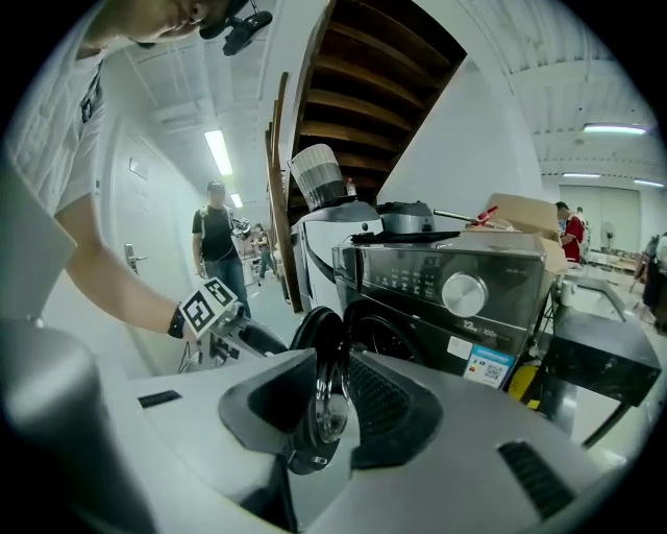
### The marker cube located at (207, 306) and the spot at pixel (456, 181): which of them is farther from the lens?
the spot at pixel (456, 181)

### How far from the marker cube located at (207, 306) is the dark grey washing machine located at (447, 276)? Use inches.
approx. 15.0 in

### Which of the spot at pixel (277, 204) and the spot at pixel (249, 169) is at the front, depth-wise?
the spot at pixel (277, 204)

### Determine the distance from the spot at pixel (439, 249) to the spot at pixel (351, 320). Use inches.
approx. 16.6 in

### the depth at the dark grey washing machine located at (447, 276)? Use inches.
approx. 8.7 in

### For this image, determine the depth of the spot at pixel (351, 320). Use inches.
approx. 22.6 in

